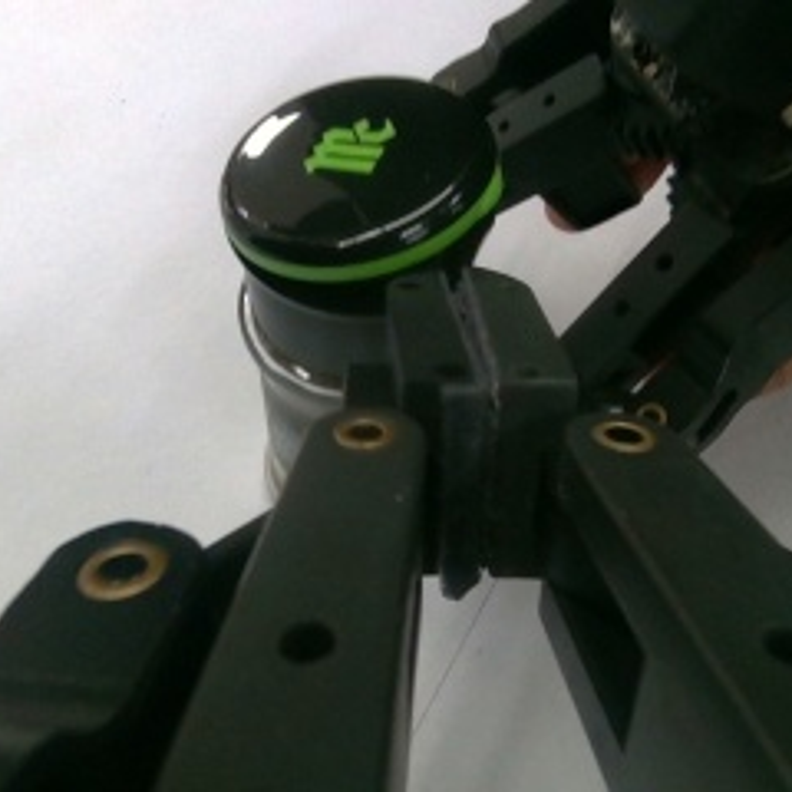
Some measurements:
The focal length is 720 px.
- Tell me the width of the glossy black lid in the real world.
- 40 millimeters
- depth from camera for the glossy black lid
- 105 millimeters
